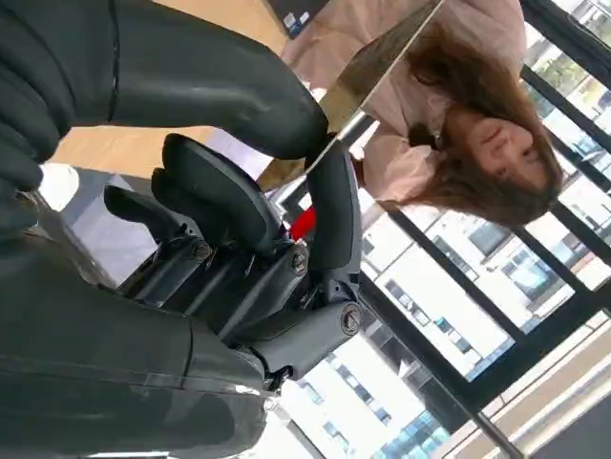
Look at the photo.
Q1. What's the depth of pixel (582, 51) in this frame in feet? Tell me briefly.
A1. 9.3 ft or so.

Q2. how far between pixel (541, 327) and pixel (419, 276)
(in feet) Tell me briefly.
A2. About 3.3 ft, straight-line.

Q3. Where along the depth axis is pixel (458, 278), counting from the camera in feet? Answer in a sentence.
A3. I'd say 11.0 ft.

